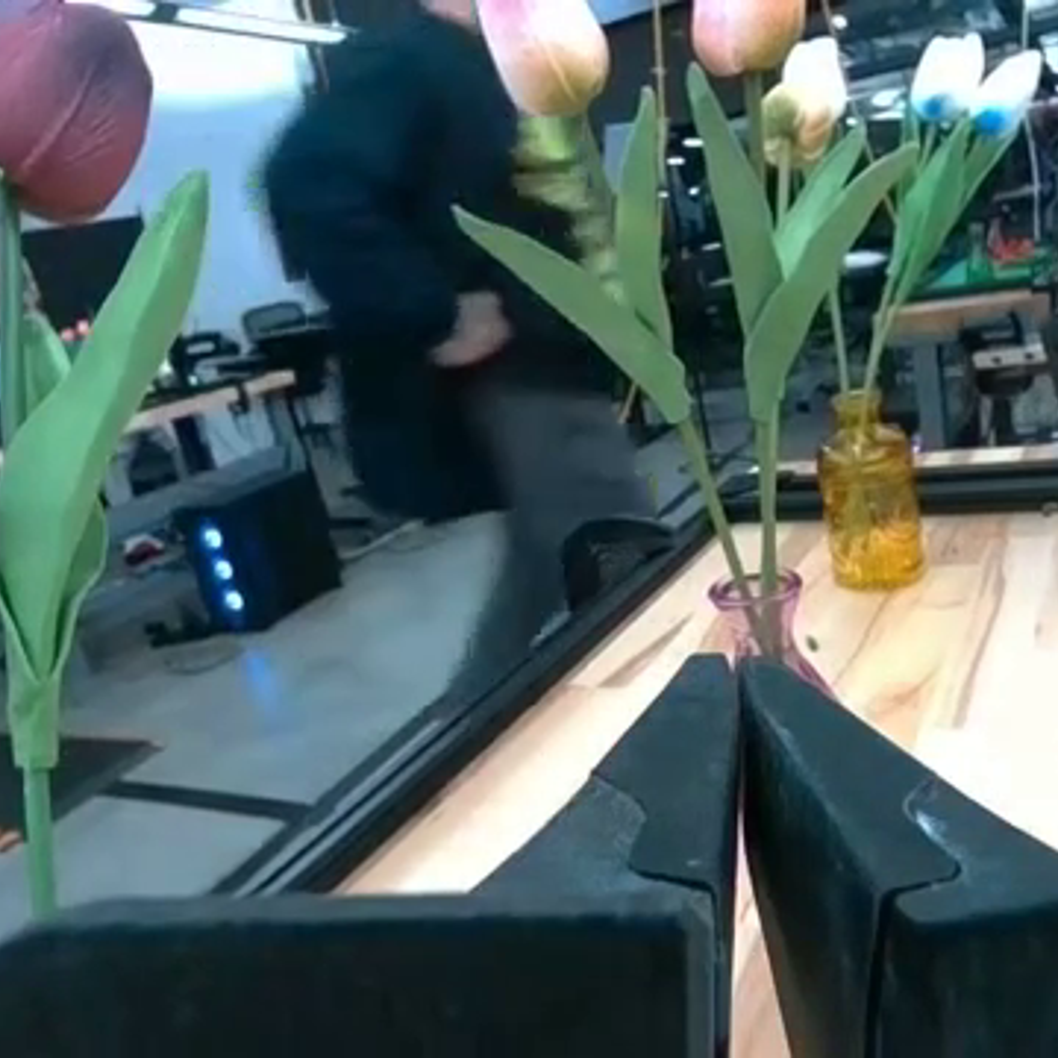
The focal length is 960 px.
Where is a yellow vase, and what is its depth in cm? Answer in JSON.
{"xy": [865, 456], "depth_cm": 62.4}
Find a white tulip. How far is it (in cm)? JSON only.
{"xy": [950, 69], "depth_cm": 55.5}
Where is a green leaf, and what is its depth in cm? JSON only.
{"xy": [539, 265], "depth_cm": 30.4}
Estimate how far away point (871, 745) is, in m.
0.081
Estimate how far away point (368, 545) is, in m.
4.414
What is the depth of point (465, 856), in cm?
43.6
